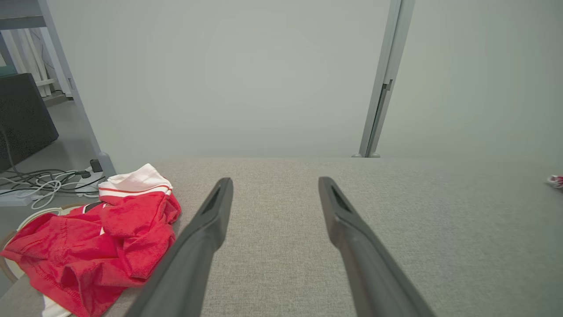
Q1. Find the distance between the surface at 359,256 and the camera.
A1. roughly 67 millimeters

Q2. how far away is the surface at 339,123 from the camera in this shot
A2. roughly 756 millimeters

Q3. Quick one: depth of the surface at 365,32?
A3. roughly 616 millimeters

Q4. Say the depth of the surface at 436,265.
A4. roughly 247 millimeters

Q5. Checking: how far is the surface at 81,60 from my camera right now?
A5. roughly 632 millimeters

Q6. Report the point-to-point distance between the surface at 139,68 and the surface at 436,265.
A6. roughly 857 millimeters

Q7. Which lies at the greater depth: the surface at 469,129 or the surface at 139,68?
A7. the surface at 469,129

